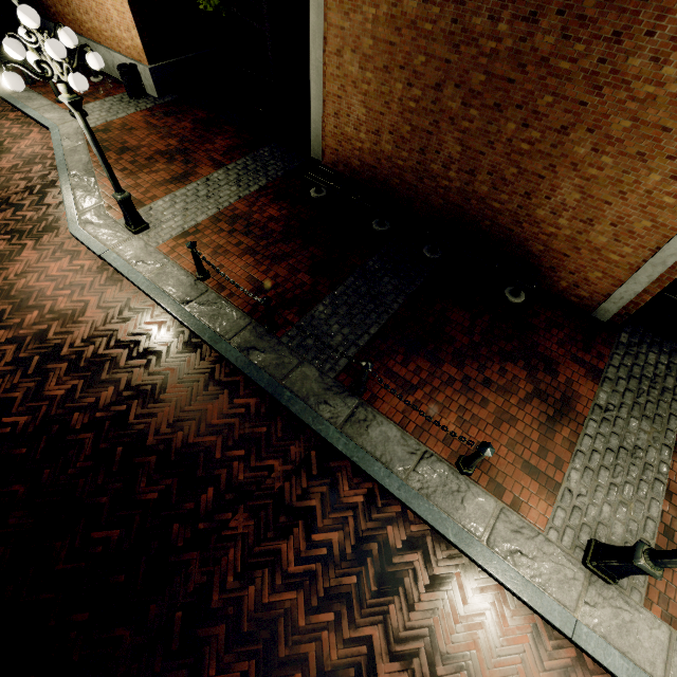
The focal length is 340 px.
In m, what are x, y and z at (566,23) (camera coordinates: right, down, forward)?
(3.18, -4.38, 4.71)

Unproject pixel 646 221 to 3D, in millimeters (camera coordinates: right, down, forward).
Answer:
(5053, -1915, 5547)

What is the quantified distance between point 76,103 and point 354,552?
27.1 feet

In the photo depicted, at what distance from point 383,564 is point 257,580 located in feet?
5.37

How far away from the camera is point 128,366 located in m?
5.91

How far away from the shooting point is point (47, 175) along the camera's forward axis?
8.95m

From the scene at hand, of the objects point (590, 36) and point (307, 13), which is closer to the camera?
point (590, 36)

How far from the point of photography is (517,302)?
23.2 feet

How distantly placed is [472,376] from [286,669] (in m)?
4.83

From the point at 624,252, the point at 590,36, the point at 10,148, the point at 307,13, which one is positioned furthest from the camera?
the point at 307,13

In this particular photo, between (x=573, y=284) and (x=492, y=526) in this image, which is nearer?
(x=492, y=526)

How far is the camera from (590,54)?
4758 mm

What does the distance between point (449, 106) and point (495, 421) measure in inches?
226

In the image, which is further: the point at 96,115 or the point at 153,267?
the point at 96,115

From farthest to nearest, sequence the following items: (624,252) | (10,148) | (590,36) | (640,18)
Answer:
(10,148) > (624,252) > (590,36) > (640,18)

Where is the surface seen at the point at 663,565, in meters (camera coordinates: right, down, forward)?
(3.48, 2.43, 3.62)

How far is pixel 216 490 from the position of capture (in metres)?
4.88

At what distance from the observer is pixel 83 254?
7.38 metres

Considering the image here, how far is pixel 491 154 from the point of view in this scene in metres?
6.36

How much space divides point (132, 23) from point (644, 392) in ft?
52.7

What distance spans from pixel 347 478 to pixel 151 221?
7.17 metres

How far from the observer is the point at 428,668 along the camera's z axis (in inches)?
155

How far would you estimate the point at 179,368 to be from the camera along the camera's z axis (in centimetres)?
595
